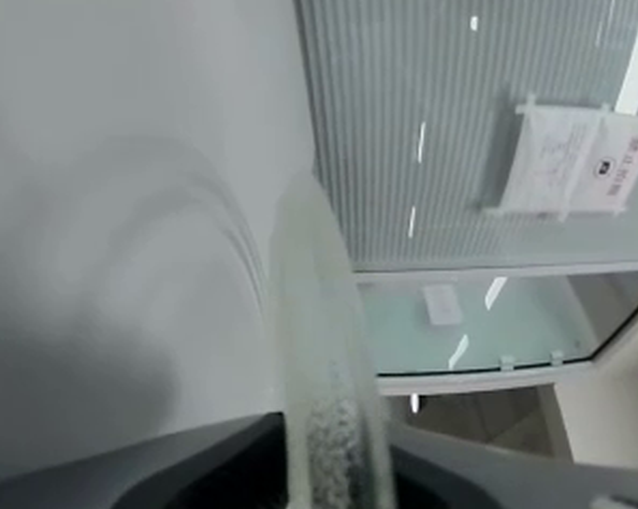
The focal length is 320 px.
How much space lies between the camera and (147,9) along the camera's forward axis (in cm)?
9.1

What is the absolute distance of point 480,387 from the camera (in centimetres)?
173.0

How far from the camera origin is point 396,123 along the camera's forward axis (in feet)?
2.320

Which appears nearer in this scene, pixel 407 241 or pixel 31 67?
pixel 31 67

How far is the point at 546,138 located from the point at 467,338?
1.362 m

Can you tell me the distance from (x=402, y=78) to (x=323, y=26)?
19.6cm

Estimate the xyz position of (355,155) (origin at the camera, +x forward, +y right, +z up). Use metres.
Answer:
(0.770, 0.091, 0.241)

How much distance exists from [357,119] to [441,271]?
590 mm

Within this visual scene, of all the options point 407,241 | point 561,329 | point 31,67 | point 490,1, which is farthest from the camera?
point 561,329

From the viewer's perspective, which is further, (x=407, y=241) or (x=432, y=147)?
(x=407, y=241)

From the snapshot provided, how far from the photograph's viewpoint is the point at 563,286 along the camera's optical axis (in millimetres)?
1757

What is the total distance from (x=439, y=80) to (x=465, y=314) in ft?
5.106

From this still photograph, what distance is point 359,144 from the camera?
0.749 meters

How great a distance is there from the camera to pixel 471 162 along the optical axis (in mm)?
769

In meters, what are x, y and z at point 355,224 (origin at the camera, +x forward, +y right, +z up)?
(0.927, 0.106, 0.087)

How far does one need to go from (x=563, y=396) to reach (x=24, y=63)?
2423mm

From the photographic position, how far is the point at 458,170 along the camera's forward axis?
0.789 metres

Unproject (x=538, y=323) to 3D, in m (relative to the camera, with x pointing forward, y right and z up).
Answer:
(1.743, 1.316, -0.406)

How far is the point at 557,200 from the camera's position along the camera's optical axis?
0.821m

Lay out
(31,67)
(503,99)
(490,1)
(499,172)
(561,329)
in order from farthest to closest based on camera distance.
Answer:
(561,329)
(499,172)
(503,99)
(490,1)
(31,67)

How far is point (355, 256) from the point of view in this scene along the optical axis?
1023 mm

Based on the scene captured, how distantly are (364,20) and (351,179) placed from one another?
37.6cm

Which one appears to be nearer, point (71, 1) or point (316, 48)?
point (71, 1)
